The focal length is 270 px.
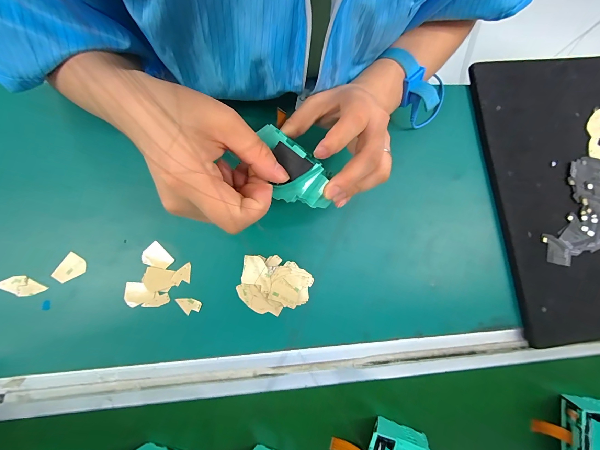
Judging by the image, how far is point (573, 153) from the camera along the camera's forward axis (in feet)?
1.100

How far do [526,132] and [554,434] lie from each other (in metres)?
0.343

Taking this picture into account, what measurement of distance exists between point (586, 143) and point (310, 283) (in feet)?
1.274

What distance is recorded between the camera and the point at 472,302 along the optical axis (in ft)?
1.014

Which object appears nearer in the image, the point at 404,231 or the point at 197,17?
the point at 197,17

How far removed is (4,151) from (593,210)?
0.663 m

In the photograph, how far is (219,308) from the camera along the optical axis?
0.281 m

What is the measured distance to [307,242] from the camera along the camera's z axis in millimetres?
296

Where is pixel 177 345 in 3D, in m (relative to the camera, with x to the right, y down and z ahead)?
(-0.123, 0.121, 0.271)

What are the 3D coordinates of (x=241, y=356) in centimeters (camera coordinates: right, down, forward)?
(-6.0, 13.4, 27.5)

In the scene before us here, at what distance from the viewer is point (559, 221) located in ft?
1.054

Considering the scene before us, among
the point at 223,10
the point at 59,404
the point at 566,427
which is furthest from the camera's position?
the point at 566,427

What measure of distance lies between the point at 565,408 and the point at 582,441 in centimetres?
3.3

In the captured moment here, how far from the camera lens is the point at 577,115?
0.345m

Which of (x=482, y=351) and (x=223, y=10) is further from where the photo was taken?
(x=482, y=351)

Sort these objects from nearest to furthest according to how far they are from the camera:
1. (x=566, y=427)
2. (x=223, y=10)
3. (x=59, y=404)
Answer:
(x=223, y=10) < (x=59, y=404) < (x=566, y=427)

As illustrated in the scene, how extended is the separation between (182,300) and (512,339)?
0.366 metres

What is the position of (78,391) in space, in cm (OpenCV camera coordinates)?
(-21.2, 15.9, 25.7)

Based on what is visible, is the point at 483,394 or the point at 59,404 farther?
the point at 483,394

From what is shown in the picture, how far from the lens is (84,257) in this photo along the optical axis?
275 millimetres

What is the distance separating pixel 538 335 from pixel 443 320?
106mm

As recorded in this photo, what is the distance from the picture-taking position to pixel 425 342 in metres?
0.294

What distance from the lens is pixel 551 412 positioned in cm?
30.9
